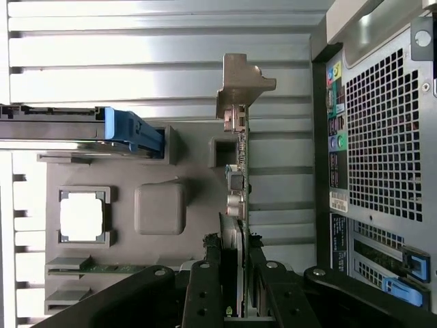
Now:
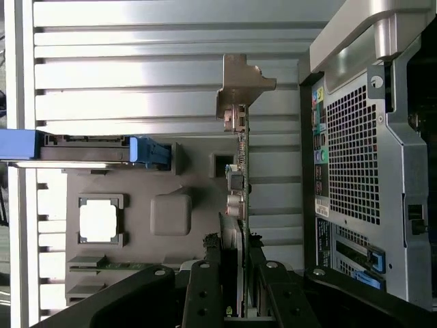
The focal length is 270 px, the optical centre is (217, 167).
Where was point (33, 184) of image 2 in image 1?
[8, 175]
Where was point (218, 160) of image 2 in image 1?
[218, 147]
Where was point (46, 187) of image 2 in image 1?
[24, 179]
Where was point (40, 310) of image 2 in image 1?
[17, 318]
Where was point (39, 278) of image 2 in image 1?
[16, 282]
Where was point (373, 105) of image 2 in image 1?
[415, 71]
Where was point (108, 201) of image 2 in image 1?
[93, 194]
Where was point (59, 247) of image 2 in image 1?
[38, 247]
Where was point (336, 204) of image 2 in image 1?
[357, 197]
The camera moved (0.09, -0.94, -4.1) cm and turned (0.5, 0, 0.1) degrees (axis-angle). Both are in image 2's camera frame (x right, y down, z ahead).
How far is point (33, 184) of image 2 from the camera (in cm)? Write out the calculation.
In image 1: (8, 175)
Lens distortion: small
With the camera's turn undone = (8, 175) rotated by (-0.5, 0, -0.1) degrees = (8, 178)
Parallax in x = 8 - 33 = -25 px
Pixels from centre = 8 - 217 = -209 px
Depth = (focal length * move right - pixels from centre * move ahead) / parallax = (270 * 0.09 - (-209) * (-4.1)) / (-25) = (24.3 - 856.9) / (-25) = -832.6 / (-25) = 33.3 cm
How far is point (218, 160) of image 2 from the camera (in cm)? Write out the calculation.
In image 1: (218, 147)
Lens distortion: small
With the camera's turn undone = (218, 147) rotated by (-0.5, 0, -0.1) degrees = (218, 149)
Parallax in y = 149 - 160 = -11 px
Pixels from centre = 149 - 167 = -18 px
Depth = (focal length * move down - pixels from centre * move ahead) / parallax = (270 * (-0.94) - (-18) * (-4.1)) / (-11) = (-253.8 - 73.8) / (-11) = -327.6 / (-11) = 29.8 cm
